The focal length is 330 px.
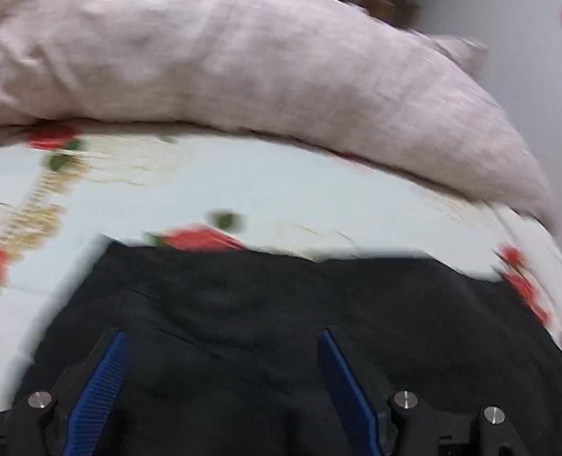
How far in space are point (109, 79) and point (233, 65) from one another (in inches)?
7.82

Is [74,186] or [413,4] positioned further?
[413,4]

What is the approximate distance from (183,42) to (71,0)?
0.653ft

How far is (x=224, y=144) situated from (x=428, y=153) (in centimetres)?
38.4

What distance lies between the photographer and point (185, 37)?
43.7 centimetres

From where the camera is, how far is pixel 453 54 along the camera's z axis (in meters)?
0.734

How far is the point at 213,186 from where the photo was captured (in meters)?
0.434

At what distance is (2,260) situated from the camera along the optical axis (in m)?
0.248

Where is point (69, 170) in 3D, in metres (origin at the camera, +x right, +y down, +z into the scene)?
(-0.282, -0.082, 0.377)

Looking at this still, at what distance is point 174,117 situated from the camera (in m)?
0.527

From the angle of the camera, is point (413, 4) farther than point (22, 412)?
Yes

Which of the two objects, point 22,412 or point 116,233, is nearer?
point 22,412

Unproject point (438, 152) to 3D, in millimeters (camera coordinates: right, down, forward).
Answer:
(311, -147, 582)

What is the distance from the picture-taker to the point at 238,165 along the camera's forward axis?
49.5cm

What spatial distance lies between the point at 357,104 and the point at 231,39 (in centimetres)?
24.3

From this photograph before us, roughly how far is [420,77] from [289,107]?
0.978ft

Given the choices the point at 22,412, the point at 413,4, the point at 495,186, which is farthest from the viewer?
the point at 413,4

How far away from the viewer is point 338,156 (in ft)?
2.014

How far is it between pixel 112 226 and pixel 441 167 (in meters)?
0.584

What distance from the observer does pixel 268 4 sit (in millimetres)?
512

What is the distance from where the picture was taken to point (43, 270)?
0.852 feet

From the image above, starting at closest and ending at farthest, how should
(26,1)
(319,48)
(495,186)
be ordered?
(26,1)
(319,48)
(495,186)

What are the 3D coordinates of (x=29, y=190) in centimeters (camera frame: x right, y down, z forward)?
(-31.3, -5.2, 32.8)
